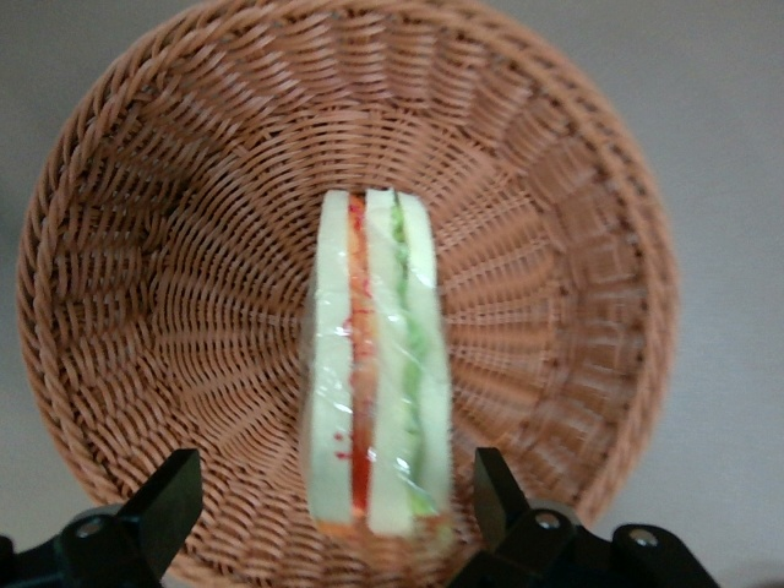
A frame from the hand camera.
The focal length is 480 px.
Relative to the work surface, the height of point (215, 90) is 3 centimeters.
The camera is 26 centimeters above the work surface.
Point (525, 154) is 2 centimeters above the work surface.
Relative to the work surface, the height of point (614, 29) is 0 centimeters.
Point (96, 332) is 4 centimeters above the work surface.
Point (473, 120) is 2 centimeters above the work surface.
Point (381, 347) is 9 centimeters above the work surface.
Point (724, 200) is 0 centimeters above the work surface.
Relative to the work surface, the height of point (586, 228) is 3 centimeters.
